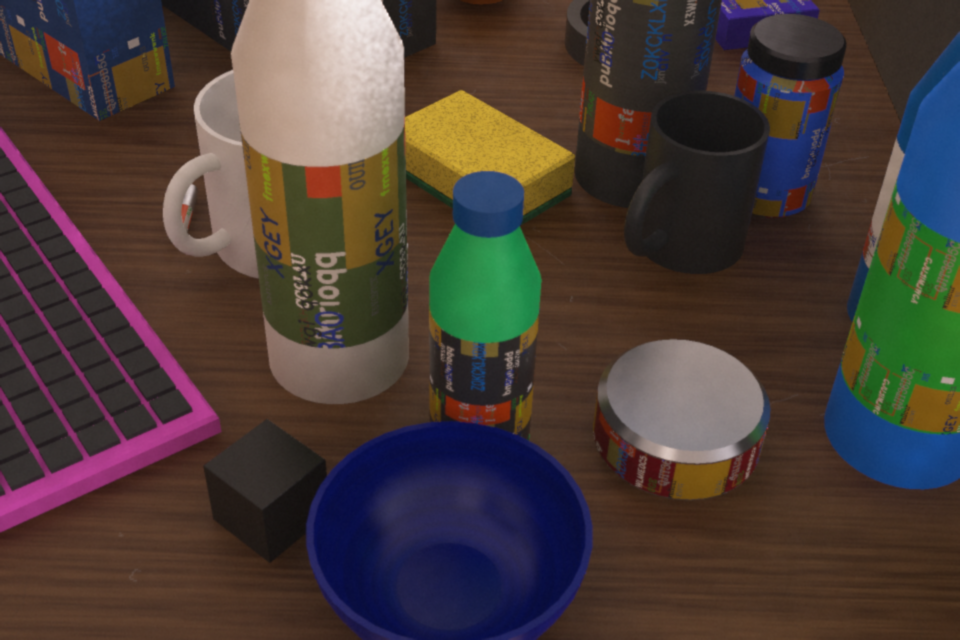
Along the viewing direction, how far away is the jar at (792, 104)?

Somewhere near 0.708 metres.

Along the viewing direction, how far away is point (792, 54)?

Somewhere near 0.695 metres.

Along the viewing direction, how far away is the can at (680, 419)?

Somewhere near 0.590 metres.

Along the viewing direction, how far away is point (27, 172)?

Somewhere near 0.763 metres.

Along the viewing direction, how far away is the sponge at (484, 145)?

Somewhere near 0.766 metres.

